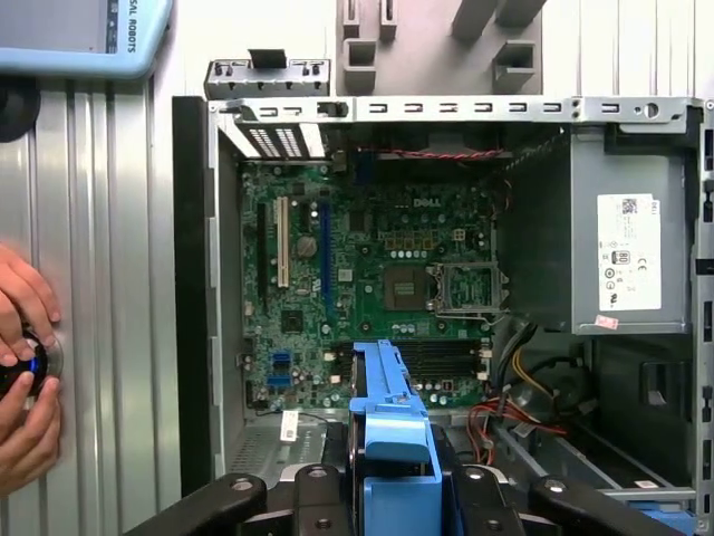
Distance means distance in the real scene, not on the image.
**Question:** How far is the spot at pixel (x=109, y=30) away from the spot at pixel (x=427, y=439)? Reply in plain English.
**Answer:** Close to 46.9 cm.

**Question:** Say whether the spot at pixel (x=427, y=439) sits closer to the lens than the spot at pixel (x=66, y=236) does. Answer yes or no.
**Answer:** Yes

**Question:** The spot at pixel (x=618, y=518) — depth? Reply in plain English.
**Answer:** 9.4 cm.

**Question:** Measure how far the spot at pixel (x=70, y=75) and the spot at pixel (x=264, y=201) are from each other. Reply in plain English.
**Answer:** roughly 21.6 cm

